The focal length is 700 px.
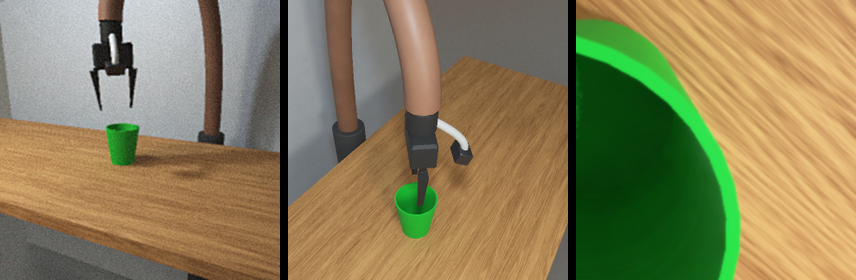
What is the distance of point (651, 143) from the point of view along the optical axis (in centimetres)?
23.4

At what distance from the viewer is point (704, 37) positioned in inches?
8.96

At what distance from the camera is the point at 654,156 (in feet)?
0.773

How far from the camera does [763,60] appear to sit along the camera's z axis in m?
0.231

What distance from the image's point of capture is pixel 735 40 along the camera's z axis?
0.749 ft

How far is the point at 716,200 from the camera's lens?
155 mm

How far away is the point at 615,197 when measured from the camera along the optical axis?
0.762 ft

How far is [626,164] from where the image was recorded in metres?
0.236
